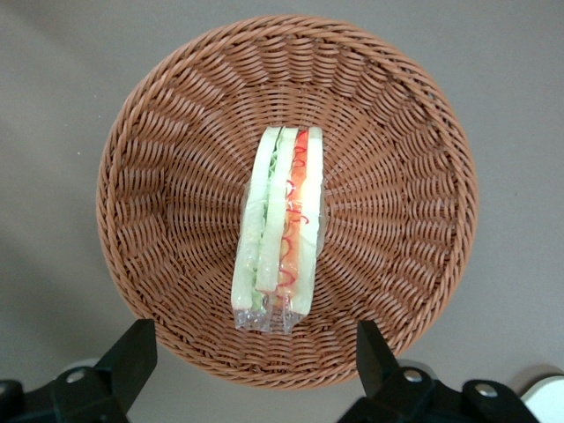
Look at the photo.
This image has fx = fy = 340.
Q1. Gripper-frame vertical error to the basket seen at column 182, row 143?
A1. 9.2 cm up

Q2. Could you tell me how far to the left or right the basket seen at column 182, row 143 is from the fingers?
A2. 7.5 cm left

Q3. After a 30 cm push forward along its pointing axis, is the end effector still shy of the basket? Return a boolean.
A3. false

